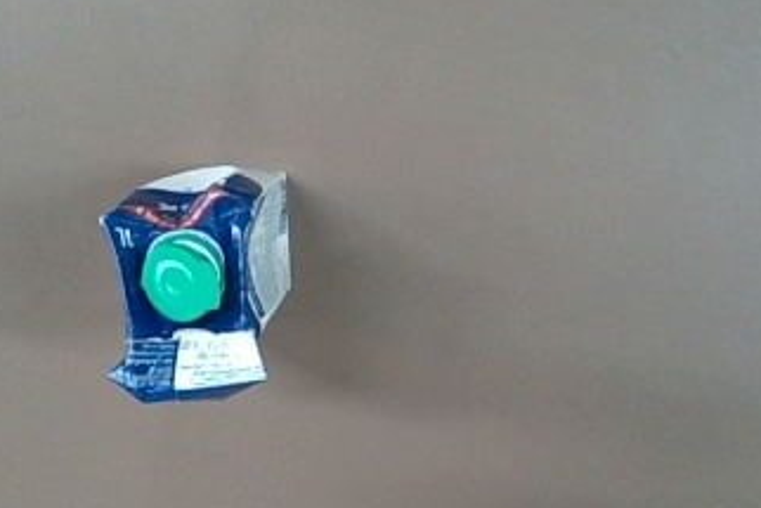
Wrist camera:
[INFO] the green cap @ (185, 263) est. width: 32 millimeters
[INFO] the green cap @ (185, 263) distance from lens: 346 millimeters
